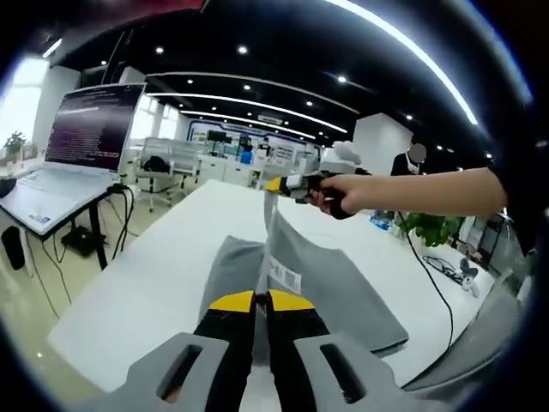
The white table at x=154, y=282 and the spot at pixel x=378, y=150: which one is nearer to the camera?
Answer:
the white table at x=154, y=282
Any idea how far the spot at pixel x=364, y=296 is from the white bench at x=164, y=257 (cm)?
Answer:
around 44.1cm
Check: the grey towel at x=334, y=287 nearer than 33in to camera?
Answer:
yes
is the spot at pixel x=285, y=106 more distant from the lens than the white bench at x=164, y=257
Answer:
yes
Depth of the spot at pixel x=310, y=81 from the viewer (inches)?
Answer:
around 123.5in
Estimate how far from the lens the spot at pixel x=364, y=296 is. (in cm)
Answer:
around 33.8cm
